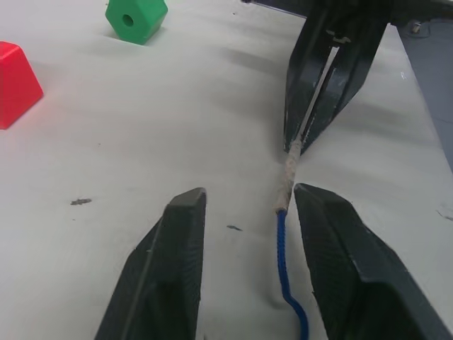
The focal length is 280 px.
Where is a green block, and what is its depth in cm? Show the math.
Pixel: (136, 19)
Edge pixels: (110, 22), (161, 22)
Span in the image = 161 − 110 = 51 px
Physical span ≈ 3.4 cm
Depth = focal length × physical span / span in the image = 280 × 3.4 / 51 = 18.7 cm
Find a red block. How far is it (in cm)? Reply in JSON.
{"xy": [21, 91], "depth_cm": 13.3}
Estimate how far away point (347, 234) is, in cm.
6.5
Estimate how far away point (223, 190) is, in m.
0.121
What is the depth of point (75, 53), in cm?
17.6
